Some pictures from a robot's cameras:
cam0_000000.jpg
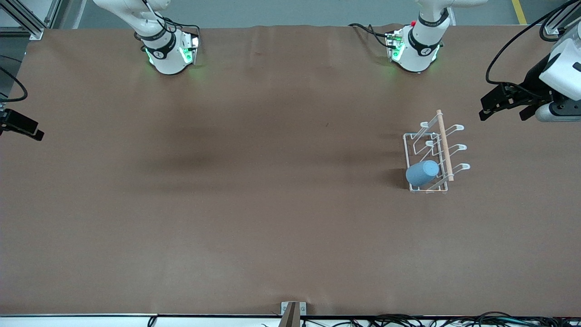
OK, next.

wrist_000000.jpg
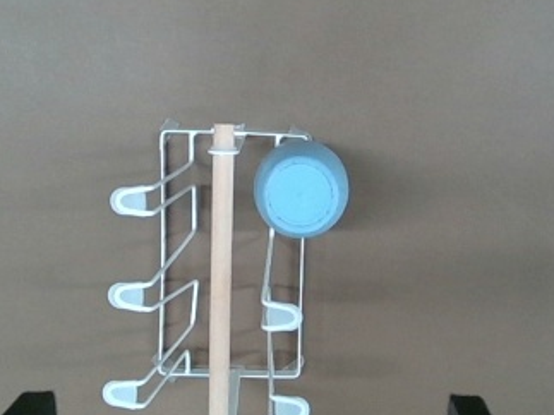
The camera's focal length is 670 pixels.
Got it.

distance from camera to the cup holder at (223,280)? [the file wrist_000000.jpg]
Approximately 44.6 cm
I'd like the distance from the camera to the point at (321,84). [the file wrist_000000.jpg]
Approximately 59.2 cm
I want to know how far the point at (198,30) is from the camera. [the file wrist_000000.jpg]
Approximately 58.3 cm
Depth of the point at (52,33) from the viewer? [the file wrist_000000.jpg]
Approximately 58.3 cm
